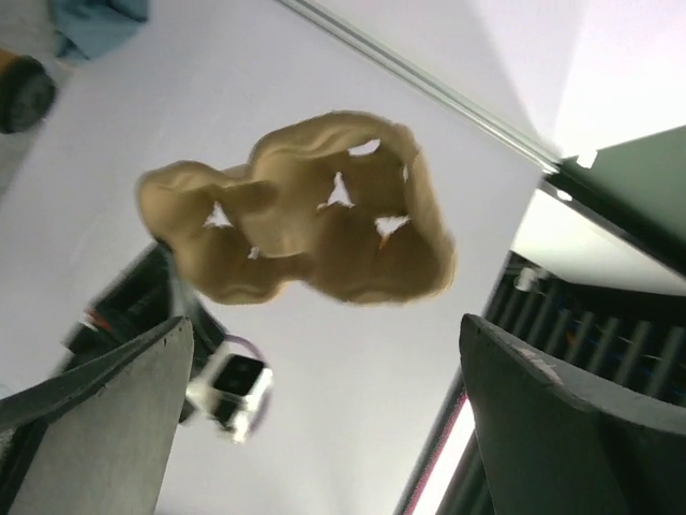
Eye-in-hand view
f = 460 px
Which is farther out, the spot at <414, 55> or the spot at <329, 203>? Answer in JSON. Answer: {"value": "spot at <414, 55>"}
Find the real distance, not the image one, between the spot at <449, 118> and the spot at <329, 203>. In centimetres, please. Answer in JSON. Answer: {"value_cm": 81.8}
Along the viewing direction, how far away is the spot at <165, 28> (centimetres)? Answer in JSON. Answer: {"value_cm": 84.3}
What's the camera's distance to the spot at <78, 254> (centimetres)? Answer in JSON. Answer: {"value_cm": 82.3}
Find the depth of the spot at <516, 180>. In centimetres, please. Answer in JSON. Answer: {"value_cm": 104.5}
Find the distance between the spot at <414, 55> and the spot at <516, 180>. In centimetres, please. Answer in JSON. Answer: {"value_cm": 35.4}
